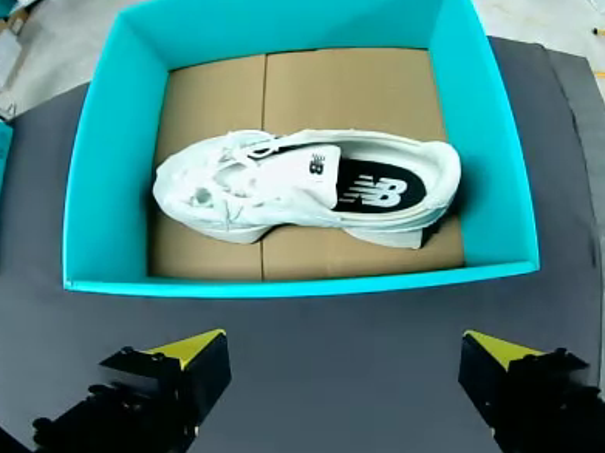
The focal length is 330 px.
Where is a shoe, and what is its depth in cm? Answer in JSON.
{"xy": [310, 190], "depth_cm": 23.9}
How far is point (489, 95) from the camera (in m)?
0.23
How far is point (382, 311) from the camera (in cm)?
32.4
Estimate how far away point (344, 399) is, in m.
0.31
